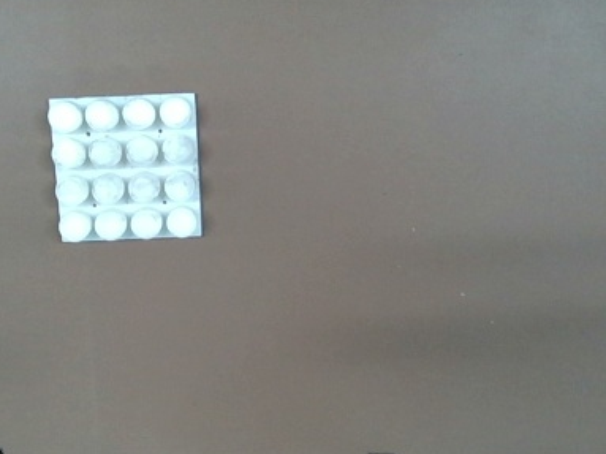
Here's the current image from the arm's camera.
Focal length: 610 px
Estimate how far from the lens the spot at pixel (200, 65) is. Approximately 529 mm.
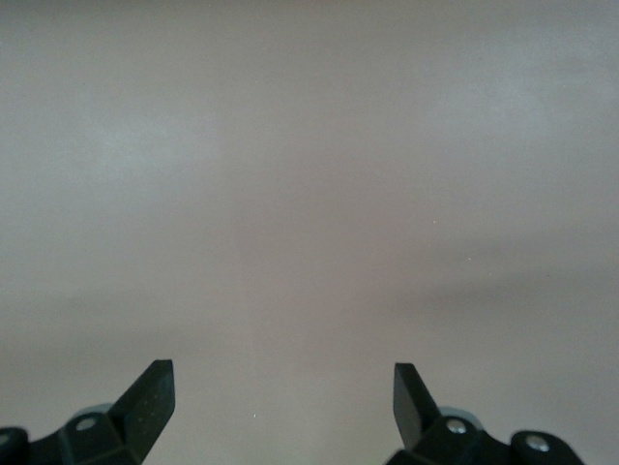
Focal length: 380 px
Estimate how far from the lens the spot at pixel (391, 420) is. Approximately 613 mm.
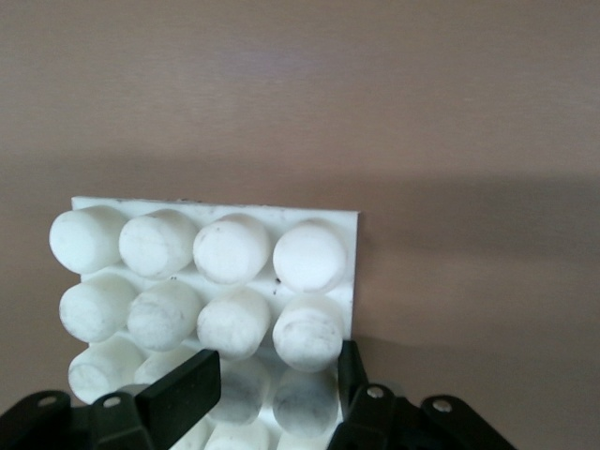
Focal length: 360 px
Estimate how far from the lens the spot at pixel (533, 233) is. Approximately 137 mm.
